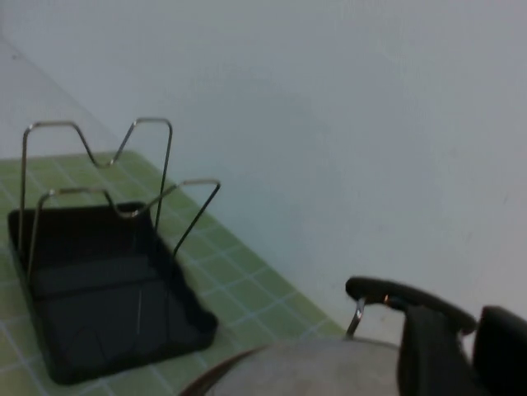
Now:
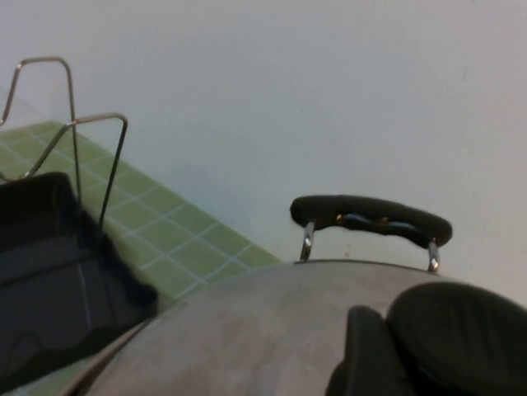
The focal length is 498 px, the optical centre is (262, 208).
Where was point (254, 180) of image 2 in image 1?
[306, 234]
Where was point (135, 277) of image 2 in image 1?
[196, 304]
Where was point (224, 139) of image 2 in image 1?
[285, 194]
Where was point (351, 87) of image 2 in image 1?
[408, 173]
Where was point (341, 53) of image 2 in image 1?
[403, 144]
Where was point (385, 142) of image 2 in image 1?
[431, 225]
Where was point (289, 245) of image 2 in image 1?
[330, 299]
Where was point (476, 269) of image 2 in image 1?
hidden
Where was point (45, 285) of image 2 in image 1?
[123, 299]
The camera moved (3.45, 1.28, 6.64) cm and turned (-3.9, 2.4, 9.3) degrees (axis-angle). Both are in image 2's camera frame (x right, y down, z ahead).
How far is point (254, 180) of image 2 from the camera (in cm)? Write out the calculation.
In image 1: (306, 234)
Lens distortion: small
With the camera's turn undone = (306, 234) rotated by (3.9, -2.4, -9.3) degrees = (286, 194)
Disparity in x = 286 - 254 = 32 px
Pixels from centre = 286 - 262 = 24 px
Depth = (focal length * move right - pixels from centre * move ahead) / disparity = (498 * 3.45 - 24 * 6.64) / 32 = (1718.1 - 159.36) / 32 = 1558.74 / 32 = 48.7 cm
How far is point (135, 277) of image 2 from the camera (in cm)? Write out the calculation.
In image 1: (196, 304)
Lens distortion: small
With the camera's turn undone = (196, 304) rotated by (3.9, -2.4, -9.3) degrees = (189, 281)
Disparity in x = 189 - 135 = 54 px
Pixels from centre = 189 - 262 = -73 px
Depth = (focal length * move right - pixels from centre * move ahead) / disparity = (498 * 3.45 - (-73) * 6.64) / 54 = (1718.1 - (-484.72)) / 54 = 2202.82 / 54 = 40.8 cm
